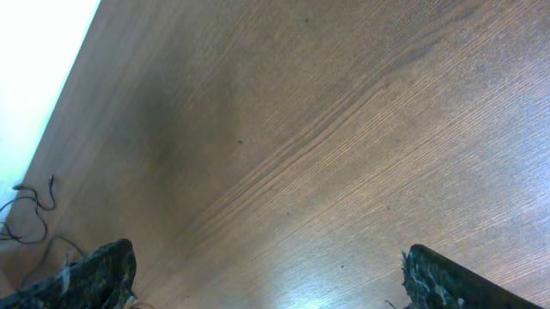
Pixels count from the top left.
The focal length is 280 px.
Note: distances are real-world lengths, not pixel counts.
How far are pixel x=270, y=18 and pixel x=88, y=287 from each other? Roughly is fine. Tell me briefly. Answer: Going straight from pixel x=270, y=18 to pixel x=88, y=287 covers 0.35 meters.
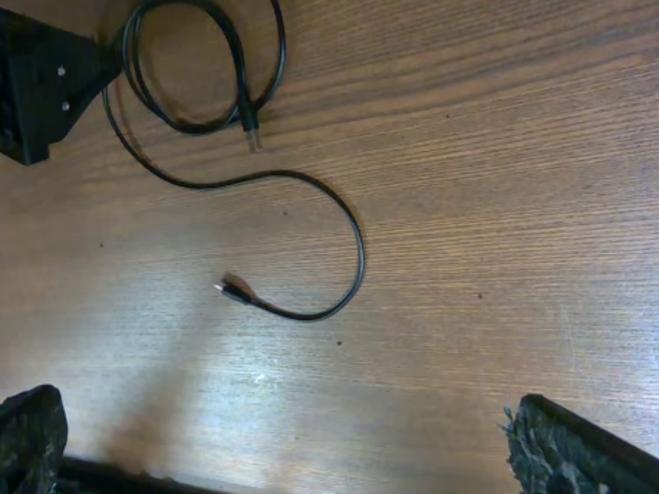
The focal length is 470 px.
How far are pixel x=610, y=243 and pixel x=411, y=276 from each other? Roughly is fine. Tell me briefly. Answer: Going straight from pixel x=610, y=243 to pixel x=411, y=276 covers 0.10 meters.
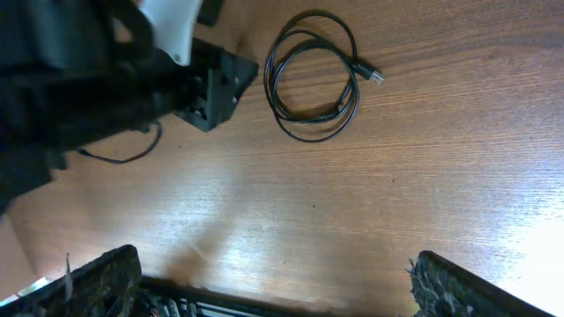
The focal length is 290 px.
How far are pixel x=350, y=33 and pixel x=75, y=132 from each other? Roughly is fine. Tell me briefly. Answer: Going straight from pixel x=350, y=33 to pixel x=75, y=132 covers 0.25 meters.
